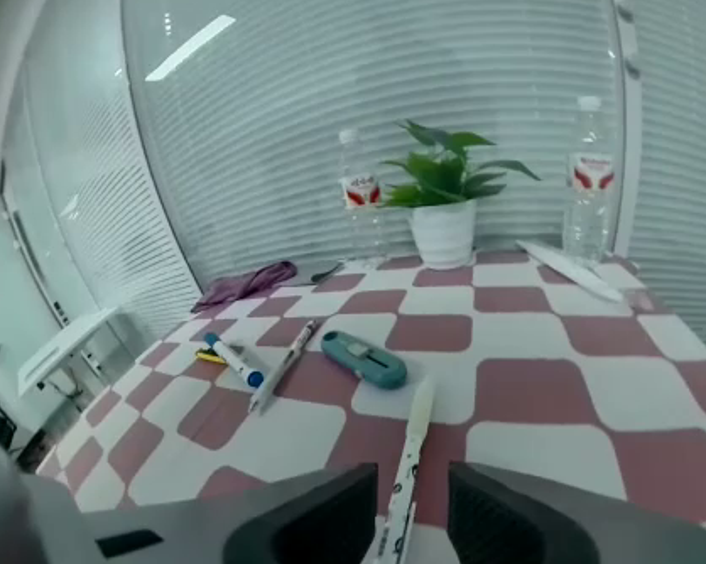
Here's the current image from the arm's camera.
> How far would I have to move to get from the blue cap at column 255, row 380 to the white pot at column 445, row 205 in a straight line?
It comes to 11.9 inches.
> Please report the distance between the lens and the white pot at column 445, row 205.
Roughly 12.7 inches from the viewpoint.
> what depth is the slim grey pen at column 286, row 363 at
Its depth is about 9.9 inches.
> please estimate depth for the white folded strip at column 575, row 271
It's about 10.0 inches away.
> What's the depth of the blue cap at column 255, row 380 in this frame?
Close to 9.2 inches.
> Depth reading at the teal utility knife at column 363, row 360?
Roughly 8.2 inches from the viewpoint.
